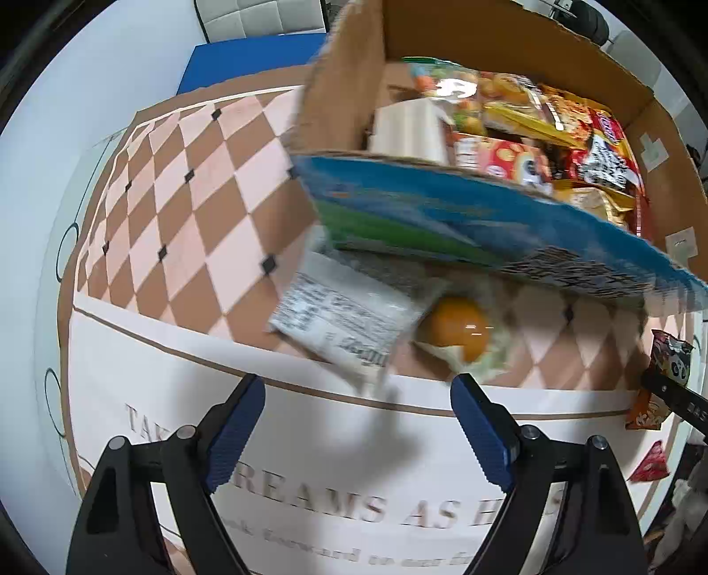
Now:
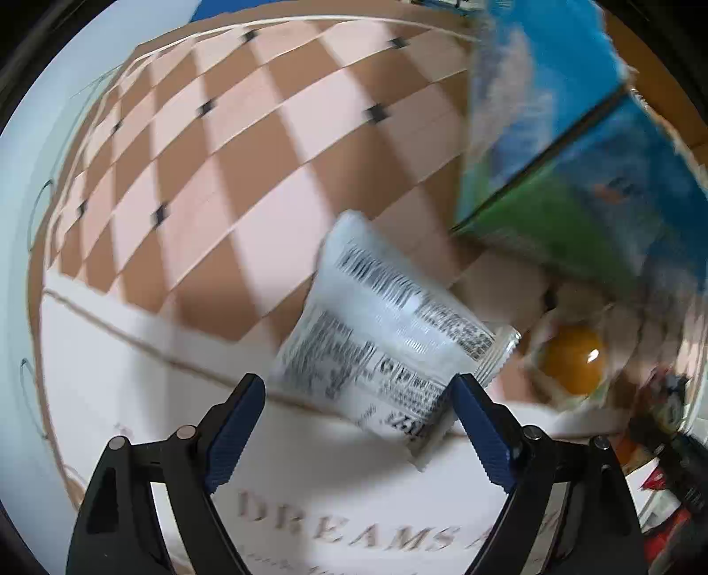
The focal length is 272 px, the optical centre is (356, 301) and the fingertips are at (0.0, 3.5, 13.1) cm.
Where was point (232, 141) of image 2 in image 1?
[206, 201]
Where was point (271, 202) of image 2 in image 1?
[228, 242]
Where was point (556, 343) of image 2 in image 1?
[434, 317]
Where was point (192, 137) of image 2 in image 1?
[182, 197]
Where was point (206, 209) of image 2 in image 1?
[191, 248]
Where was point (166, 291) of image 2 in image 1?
[166, 304]
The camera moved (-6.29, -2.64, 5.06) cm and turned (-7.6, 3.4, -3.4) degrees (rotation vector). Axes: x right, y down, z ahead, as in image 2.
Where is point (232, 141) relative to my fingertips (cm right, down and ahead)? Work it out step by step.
Same point in image 1: (206, 201)
Lens distortion: too large to triangulate
Depth ≈ 12.2 cm
Right of the camera ≈ -7.0 cm
Down from the camera ≈ -9.0 cm
Offset = (right, down, depth) - fingertips = (-7.0, -9.0, 12.2) - (0.0, 3.5, 13.1) = (-7.0, -12.5, -0.9) cm
Between the fingers? no
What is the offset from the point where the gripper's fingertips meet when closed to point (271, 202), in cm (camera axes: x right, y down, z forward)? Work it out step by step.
Same point in image 1: (228, 242)
Lens distortion: too large to triangulate
Depth ≈ 12.2 cm
Right of the camera ≈ -4.2 cm
Down from the camera ≈ -4.8 cm
Offset = (right, down, depth) - fingertips = (-4.2, -4.8, 12.2) - (0.0, 3.5, 13.1) = (-4.2, -8.3, -0.9) cm
Between the fingers? no
